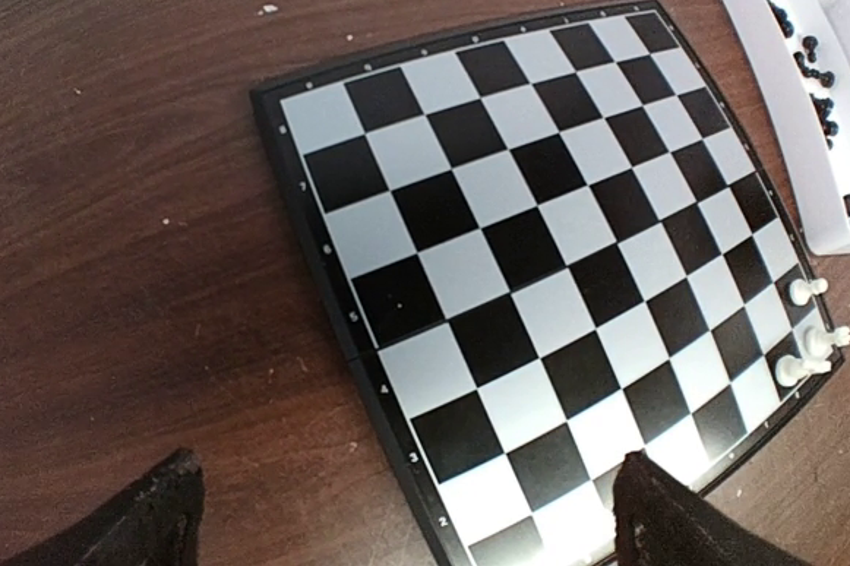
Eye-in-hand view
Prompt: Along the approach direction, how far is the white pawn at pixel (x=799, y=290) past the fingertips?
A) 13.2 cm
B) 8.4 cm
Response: A

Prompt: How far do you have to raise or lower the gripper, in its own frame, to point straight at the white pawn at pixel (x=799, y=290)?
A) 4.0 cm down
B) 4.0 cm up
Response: A

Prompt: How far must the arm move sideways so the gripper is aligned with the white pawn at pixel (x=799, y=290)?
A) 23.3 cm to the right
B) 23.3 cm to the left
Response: A

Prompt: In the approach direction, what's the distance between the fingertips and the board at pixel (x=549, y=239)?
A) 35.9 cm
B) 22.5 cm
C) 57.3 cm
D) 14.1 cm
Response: D

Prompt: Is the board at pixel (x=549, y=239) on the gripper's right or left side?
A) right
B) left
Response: A

